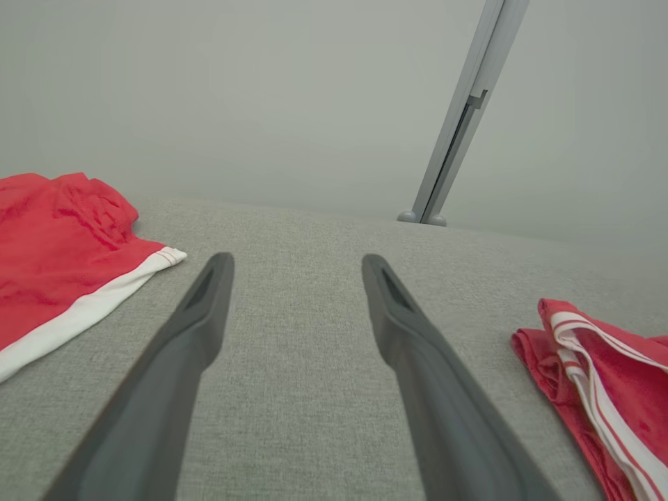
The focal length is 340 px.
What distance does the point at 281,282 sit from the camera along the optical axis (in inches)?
11.36

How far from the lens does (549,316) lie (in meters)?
0.237

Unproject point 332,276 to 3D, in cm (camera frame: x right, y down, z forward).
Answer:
(-0.2, 2.3, 30.7)

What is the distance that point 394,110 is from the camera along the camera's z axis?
2.080 ft

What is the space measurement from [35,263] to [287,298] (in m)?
0.189

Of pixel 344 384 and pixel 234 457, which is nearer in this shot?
pixel 234 457

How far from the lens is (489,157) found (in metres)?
0.701

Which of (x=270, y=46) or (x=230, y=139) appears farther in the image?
(x=230, y=139)

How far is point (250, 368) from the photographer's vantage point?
0.217 meters

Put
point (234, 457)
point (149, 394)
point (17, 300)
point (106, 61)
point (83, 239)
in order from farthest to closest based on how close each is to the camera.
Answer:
point (106, 61), point (83, 239), point (17, 300), point (234, 457), point (149, 394)

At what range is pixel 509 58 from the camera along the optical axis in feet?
1.962

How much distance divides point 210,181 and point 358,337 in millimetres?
555

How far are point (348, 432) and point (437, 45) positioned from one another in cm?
61.6

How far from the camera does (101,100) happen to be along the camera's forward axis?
58.5cm

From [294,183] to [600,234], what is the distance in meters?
0.718

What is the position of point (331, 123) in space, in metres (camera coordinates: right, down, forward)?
(-0.005, -0.241, 0.638)

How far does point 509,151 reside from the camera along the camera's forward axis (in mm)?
696
